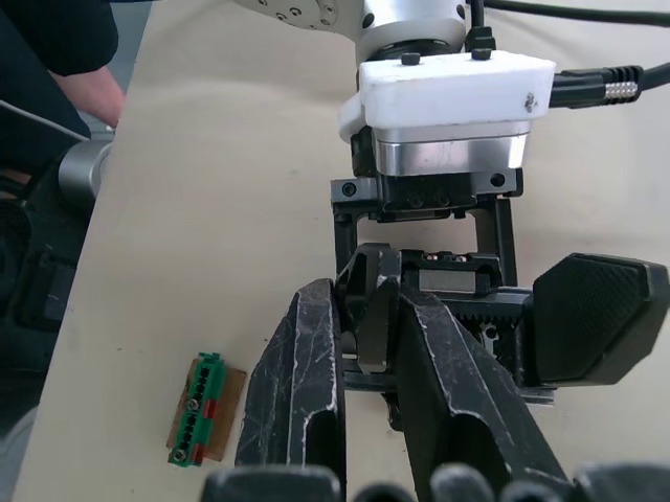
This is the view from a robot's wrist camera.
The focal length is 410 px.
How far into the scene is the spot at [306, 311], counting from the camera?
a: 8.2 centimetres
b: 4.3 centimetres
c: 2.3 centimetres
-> a
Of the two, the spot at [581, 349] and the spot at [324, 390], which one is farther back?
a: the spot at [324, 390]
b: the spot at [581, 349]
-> b
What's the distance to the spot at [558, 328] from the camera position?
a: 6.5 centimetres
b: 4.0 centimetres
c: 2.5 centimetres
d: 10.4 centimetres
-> d
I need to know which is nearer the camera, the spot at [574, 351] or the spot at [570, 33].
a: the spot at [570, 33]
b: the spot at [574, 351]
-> b
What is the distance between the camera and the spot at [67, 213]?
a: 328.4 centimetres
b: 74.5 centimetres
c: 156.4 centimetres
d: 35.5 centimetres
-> d
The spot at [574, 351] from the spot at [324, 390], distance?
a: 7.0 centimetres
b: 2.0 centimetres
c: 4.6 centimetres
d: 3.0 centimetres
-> a
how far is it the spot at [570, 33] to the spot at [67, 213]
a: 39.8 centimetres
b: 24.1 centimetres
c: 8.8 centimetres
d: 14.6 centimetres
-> a
